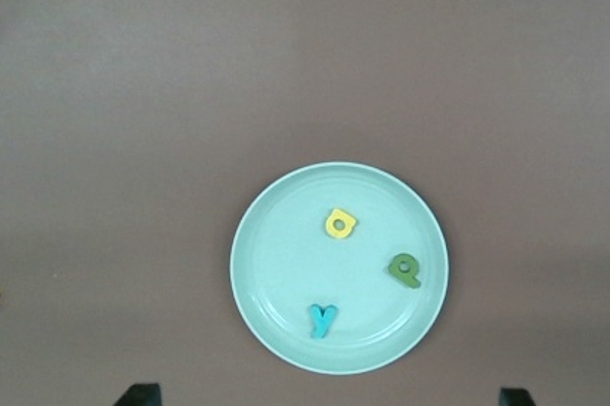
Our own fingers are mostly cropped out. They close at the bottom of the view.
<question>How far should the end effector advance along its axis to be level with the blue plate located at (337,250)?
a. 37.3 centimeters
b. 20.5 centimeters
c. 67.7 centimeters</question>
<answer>a</answer>
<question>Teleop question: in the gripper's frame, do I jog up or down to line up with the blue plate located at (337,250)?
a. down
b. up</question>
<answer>a</answer>
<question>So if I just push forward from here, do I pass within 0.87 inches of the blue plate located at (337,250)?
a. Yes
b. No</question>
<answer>b</answer>
